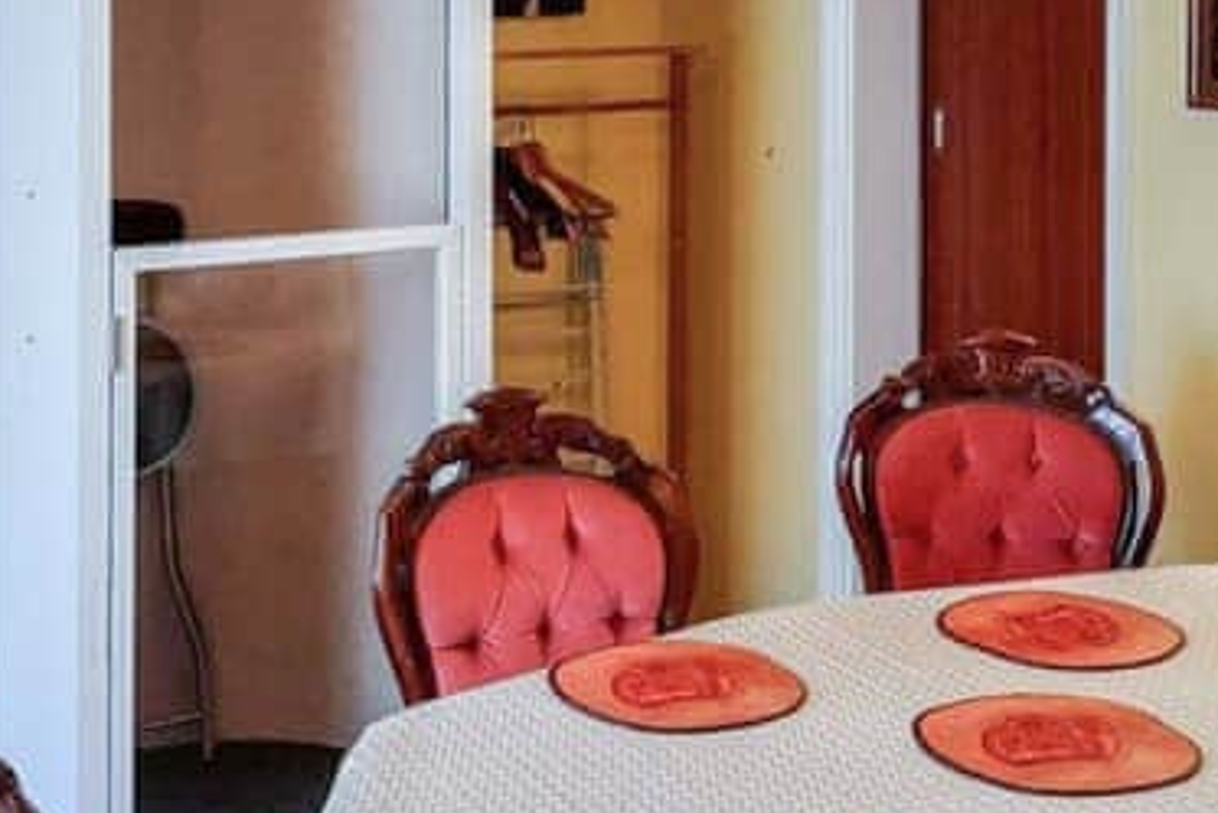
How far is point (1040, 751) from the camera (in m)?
2.91
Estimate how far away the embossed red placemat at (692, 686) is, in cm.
311.7
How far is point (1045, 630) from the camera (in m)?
3.38
